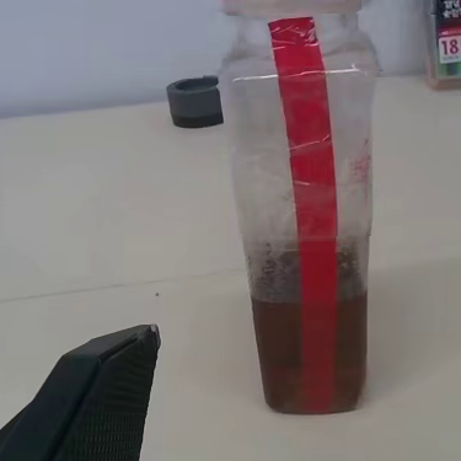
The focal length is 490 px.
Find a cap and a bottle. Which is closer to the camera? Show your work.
Cap: at (196, 98), depth ≈ 48.4 cm
Bottle: at (299, 73), depth ≈ 12.6 cm
Comparison: 12.6 < 48.4
Closer: bottle
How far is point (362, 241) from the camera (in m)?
0.155
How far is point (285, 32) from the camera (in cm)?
12.8
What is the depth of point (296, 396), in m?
0.193
